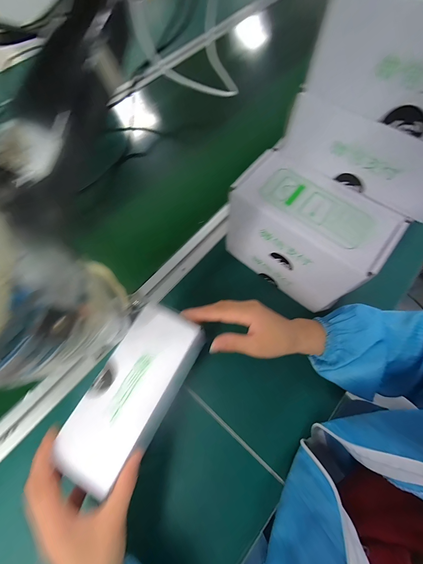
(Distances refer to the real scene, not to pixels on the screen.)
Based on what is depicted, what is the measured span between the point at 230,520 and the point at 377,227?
0.397 m

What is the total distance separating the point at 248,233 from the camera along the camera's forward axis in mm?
343

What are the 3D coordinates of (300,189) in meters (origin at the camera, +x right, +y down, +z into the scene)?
(0.106, -0.111, 0.293)

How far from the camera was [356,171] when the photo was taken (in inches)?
10.79

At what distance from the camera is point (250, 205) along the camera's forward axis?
29.3 centimetres

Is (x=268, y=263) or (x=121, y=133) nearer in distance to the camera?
(x=268, y=263)

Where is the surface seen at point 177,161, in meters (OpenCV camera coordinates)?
(-0.078, -0.280, 0.567)

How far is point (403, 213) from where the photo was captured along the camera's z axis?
0.278 metres

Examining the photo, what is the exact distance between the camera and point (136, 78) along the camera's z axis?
1.718 ft

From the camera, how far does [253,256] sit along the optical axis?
0.384 meters

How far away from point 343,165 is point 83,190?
0.538 metres

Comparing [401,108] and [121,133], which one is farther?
[121,133]

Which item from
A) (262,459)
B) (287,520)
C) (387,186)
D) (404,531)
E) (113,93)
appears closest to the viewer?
(404,531)

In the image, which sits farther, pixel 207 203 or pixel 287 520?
pixel 207 203

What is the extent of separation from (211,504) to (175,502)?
1.81 inches

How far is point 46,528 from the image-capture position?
8.63 inches

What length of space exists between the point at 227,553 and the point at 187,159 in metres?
0.663

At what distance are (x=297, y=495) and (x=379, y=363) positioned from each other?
7.13 inches

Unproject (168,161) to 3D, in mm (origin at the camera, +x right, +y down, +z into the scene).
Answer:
(-101, -282, 571)

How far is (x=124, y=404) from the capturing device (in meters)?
0.263

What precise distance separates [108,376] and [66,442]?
7.0cm

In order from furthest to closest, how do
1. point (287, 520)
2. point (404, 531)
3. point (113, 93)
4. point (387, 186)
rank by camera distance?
point (113, 93) → point (387, 186) → point (287, 520) → point (404, 531)

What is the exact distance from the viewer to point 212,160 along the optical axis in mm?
541
